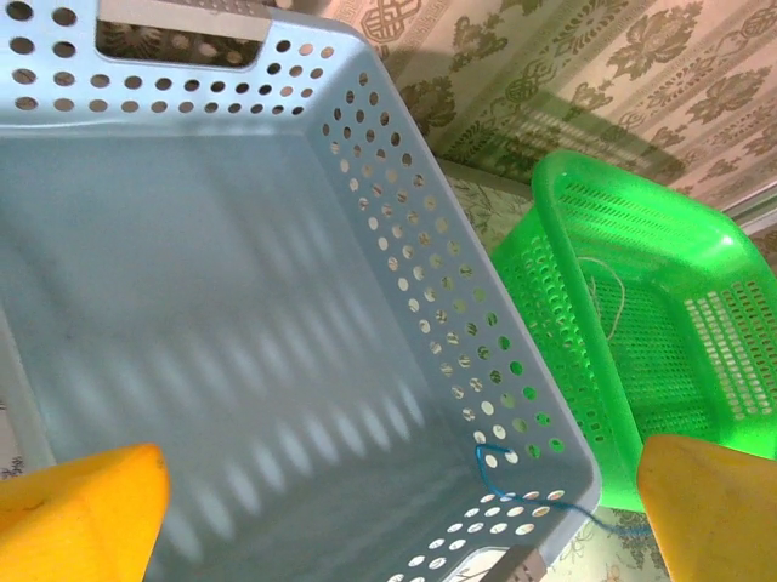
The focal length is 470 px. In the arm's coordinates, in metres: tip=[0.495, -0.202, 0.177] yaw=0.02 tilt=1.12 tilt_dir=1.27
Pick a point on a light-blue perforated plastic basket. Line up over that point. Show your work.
Light-blue perforated plastic basket: at (401, 279)
Spot straight below the gripper: (205, 533)
Gap right in the image: about 0.085 m
Gap up in the image: about 0.147 m
Image right, in the arm's axes = (cos(yaw), sin(yaw)) = (cos(0.02), sin(0.02)) = (1.000, 0.020)
Image up, in the arm's axes = (-sin(yaw), cos(yaw)) = (-0.020, 1.000)
Move = gap right * image right + gap up * image up = 0.085 * (1.000, 0.020) + 0.147 * (-0.020, 1.000) = (0.082, 0.149) m
Goal = tip + move = (0.495, -0.202) + (0.082, 0.149) = (0.577, -0.053) m
Distance to move = sqrt(0.082^2 + 0.149^2) = 0.170 m
Already lined up (within 0.02 m)? 0.170 >= 0.02, so no
